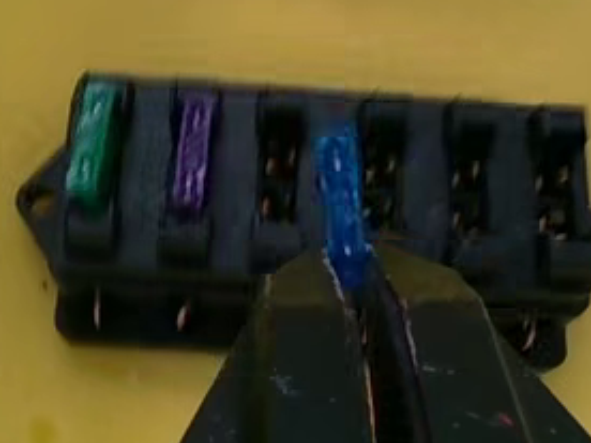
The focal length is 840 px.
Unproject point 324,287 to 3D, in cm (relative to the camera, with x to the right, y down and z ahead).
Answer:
(0.3, 0.6, 8.3)

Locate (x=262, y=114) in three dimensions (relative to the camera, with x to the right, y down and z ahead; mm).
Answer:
(-6, -20, 158)

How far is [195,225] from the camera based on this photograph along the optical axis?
150 millimetres

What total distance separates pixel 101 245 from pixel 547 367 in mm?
89

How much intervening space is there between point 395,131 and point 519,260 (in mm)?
33

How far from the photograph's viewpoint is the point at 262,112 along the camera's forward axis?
0.158m

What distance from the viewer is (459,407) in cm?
6.7

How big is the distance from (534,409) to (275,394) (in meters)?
0.021

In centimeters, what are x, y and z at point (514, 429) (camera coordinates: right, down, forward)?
(1.7, 1.6, 6.6)

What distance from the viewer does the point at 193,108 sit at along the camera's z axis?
15.8 cm

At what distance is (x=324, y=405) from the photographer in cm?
6.7

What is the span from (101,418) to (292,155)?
2.41 inches

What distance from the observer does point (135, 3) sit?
0.185 metres

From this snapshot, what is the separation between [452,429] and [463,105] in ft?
0.340

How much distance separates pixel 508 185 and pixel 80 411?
9.0 centimetres

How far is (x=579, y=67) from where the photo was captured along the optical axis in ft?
0.631

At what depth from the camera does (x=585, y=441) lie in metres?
0.067

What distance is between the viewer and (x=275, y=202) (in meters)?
0.157
